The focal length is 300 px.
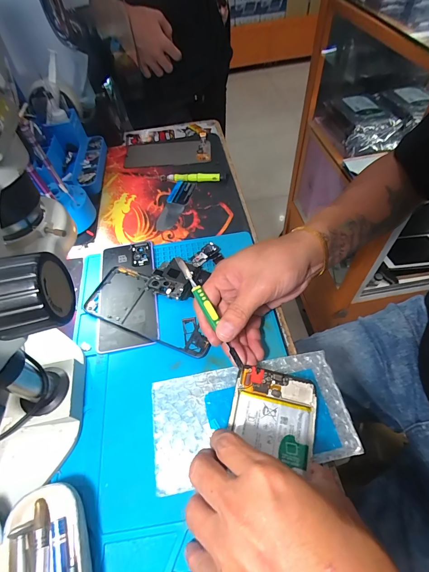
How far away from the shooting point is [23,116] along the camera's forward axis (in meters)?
0.45

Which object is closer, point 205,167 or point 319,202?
point 205,167

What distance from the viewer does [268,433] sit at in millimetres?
247

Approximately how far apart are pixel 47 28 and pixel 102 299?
44.6 cm

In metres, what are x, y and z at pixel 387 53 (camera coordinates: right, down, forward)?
(0.488, -0.657, 0.834)

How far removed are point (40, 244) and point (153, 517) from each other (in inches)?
10.00

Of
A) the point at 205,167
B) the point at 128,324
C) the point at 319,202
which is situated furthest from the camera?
the point at 319,202

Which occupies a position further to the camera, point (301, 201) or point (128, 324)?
point (301, 201)

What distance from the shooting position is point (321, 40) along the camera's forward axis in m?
0.68

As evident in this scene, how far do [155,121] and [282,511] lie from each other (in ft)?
2.56

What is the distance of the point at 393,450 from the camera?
48.8 centimetres

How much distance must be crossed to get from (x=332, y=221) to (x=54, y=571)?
0.37m

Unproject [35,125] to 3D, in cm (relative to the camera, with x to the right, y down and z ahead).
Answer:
(-28.1, -25.2, 46.6)

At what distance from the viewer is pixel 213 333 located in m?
0.27

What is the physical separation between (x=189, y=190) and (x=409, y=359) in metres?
0.41

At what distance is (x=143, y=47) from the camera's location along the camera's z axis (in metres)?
0.56

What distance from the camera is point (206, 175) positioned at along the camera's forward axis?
0.48 metres

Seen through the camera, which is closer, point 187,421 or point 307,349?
point 187,421

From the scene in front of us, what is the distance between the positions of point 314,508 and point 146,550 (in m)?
0.15

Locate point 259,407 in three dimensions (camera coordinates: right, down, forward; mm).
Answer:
(39, 105, 257)

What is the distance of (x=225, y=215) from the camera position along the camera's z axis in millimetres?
442

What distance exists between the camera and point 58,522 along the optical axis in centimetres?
22.6

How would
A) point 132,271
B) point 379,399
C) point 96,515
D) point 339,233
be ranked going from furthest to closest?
point 379,399 > point 132,271 > point 339,233 > point 96,515
